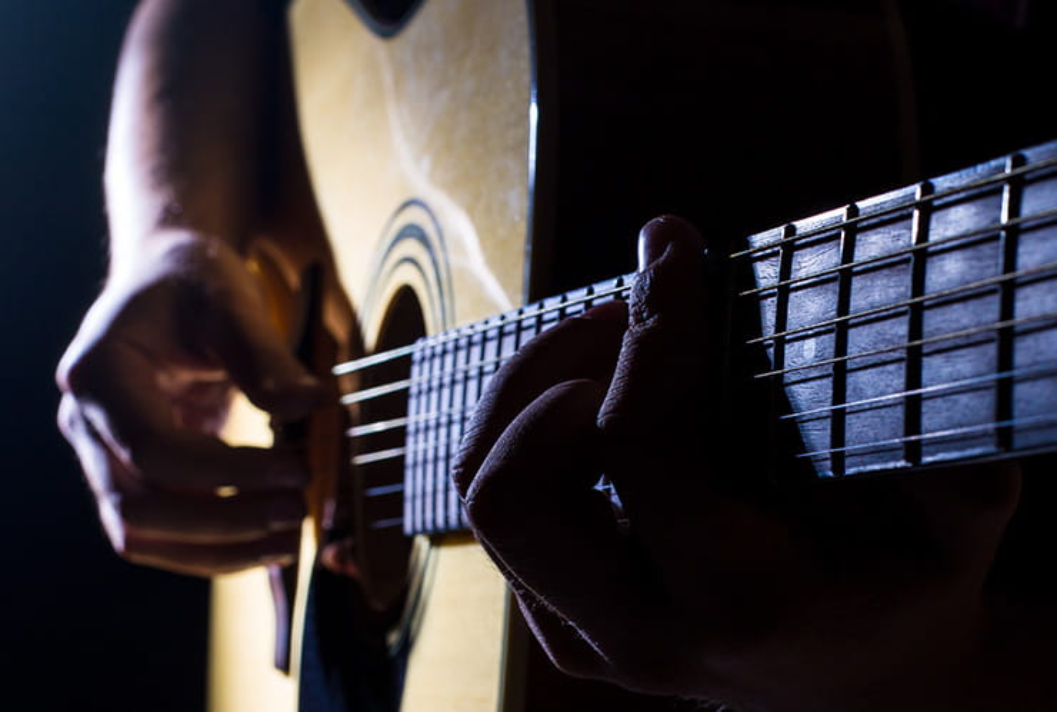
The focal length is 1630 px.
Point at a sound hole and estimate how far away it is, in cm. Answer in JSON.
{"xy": [384, 471], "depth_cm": 50.1}
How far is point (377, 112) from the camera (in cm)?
54.1
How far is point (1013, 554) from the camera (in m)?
0.351
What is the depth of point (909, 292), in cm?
27.4
